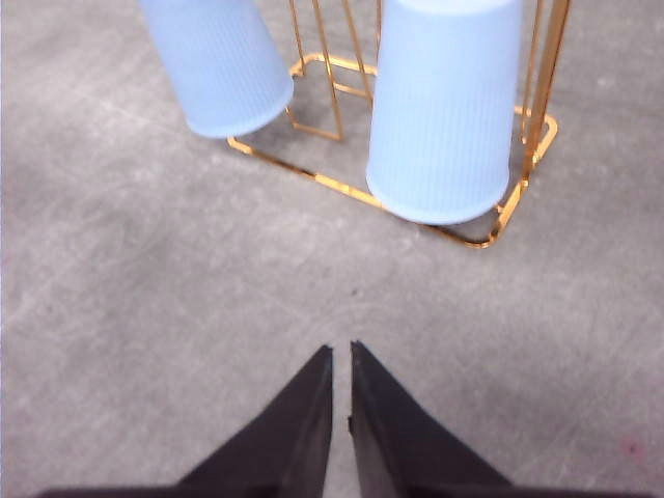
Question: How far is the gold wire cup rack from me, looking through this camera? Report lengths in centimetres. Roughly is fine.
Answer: 28

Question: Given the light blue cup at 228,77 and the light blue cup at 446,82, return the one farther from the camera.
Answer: light blue cup at 228,77

